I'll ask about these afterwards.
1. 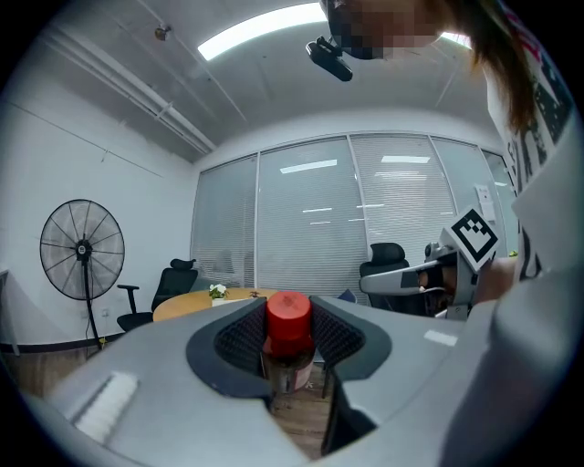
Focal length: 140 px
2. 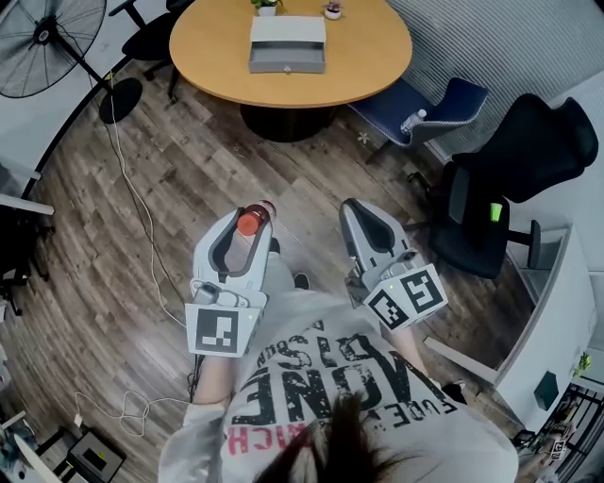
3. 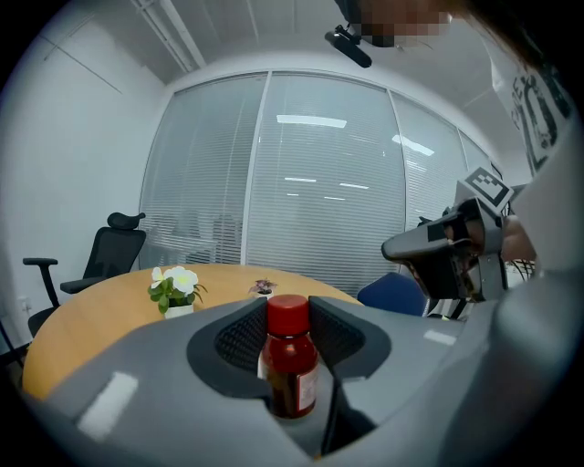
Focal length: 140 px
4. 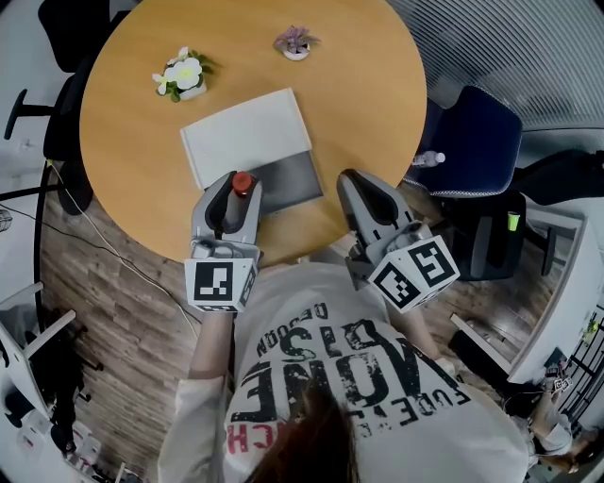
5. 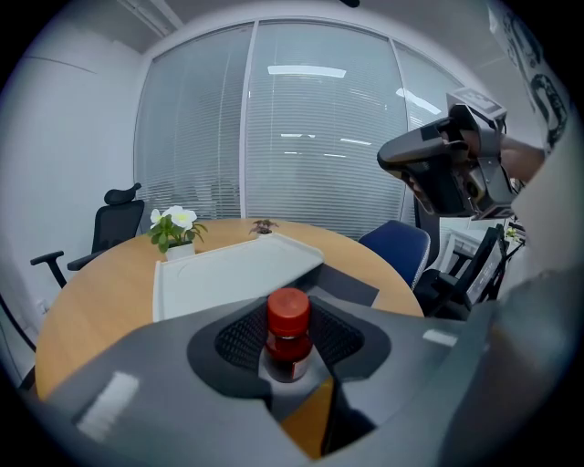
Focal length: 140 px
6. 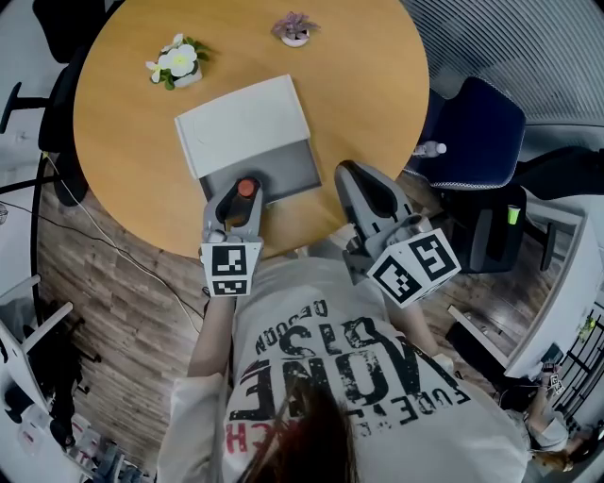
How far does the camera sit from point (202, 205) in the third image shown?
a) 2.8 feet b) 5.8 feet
a)
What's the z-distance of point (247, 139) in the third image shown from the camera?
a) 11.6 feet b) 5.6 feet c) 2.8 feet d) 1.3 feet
c)
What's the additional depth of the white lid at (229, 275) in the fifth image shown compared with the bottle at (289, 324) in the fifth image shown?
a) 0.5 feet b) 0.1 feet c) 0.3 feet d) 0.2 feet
c)
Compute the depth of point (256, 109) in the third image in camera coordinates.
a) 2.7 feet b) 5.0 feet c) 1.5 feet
a)
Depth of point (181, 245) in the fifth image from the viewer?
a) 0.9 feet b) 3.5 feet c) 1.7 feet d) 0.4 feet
a)
